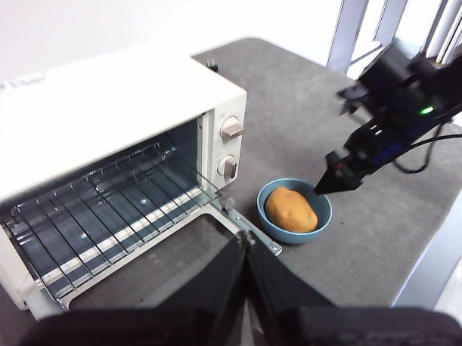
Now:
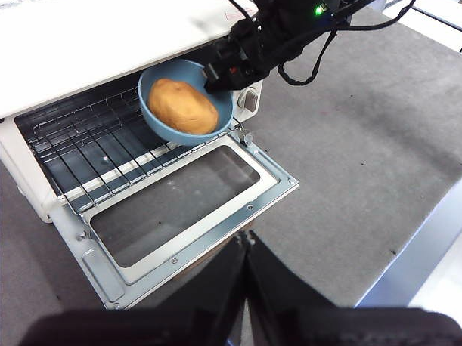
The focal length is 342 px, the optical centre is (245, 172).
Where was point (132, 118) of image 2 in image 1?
[112, 192]
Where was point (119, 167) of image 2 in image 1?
[97, 244]
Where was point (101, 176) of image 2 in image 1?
[80, 255]
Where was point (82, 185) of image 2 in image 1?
[60, 266]
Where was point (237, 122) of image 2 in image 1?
[216, 189]
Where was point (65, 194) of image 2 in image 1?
[42, 278]
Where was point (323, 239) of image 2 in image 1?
hidden
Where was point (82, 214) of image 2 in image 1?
[60, 300]
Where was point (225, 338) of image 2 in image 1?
on the gripper
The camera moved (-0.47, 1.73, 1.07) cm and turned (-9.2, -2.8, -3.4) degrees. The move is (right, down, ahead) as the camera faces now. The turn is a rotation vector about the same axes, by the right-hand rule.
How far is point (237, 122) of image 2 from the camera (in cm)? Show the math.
Same point in image 1: (216, 189)
Lens distortion: small
With the camera's turn undone = (216, 189) rotated by (9.2, 2.8, 3.4) degrees = (233, 133)
Parallax in y = 133 - 122 = 11 px
Pixels from centre = 133 - 172 = -39 px
Depth = (focal length × move down - pixels from centre × move ahead) / parallax = (342 × 1.73 - (-39) × 1.07) / 11 = (591.66 - (-41.73)) / 11 = 633.39 / 11 = 57.6 cm
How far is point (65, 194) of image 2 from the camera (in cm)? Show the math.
Same point in image 1: (42, 278)
Lens distortion: small
With the camera's turn undone = (42, 278) rotated by (9.2, 2.8, 3.4) degrees = (66, 207)
Parallax in y = 207 - 194 = 13 px
Pixels from centre = 207 - 172 = 35 px
Depth = (focal length × move down - pixels from centre × move ahead) / parallax = (342 × 1.73 - 35 × 1.07) / 13 = (591.66 - 37.45) / 13 = 554.21 / 13 = 42.6 cm
